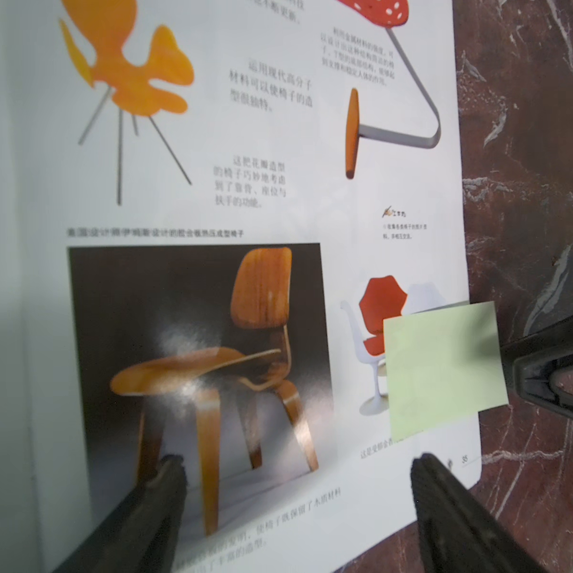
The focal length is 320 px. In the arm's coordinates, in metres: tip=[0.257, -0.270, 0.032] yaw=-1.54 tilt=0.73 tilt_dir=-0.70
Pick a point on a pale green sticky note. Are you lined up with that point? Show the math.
Pale green sticky note: at (446, 378)
Spot straight below the gripper: (268, 441)
Offset right in the image ≈ 0.097 m
Offset up in the image ≈ 0.009 m
Image right, in the arm's axes = (cos(yaw), sin(yaw)) = (cos(-1.54), sin(-1.54)) = (0.031, -1.000)
Image up, in the arm's axes = (-sin(yaw), cos(yaw)) = (1.000, 0.031)
Move = offset right * image right + offset up * image up = 0.097 * (0.031, -1.000) + 0.009 * (1.000, 0.031) = (0.012, -0.097) m
Target = tip + move = (0.257, -0.270) + (0.012, -0.097) = (0.269, -0.367) m
Distance to move = sqrt(0.012^2 + (-0.097)^2) = 0.098 m
Lined up (within 0.02 m)? 0.098 >= 0.02, so no
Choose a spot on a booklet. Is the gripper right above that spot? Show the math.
Booklet: at (152, 207)
Spot straight below the gripper: (268, 441)
Offset right in the image ≈ -0.039 m
Offset up in the image ≈ 0.071 m
Image right, in the arm's axes = (cos(yaw), sin(yaw)) = (cos(-1.54), sin(-1.54)) = (0.031, -1.000)
Image up, in the arm's axes = (-sin(yaw), cos(yaw)) = (1.000, 0.031)
Move = offset right * image right + offset up * image up = -0.039 * (0.031, -1.000) + 0.071 * (1.000, 0.031) = (0.070, 0.041) m
Target = tip + move = (0.257, -0.270) + (0.070, 0.041) = (0.327, -0.229) m
Distance to move = sqrt(0.070^2 + 0.041^2) = 0.081 m
Lined up (within 0.02 m)? 0.081 >= 0.02, so no
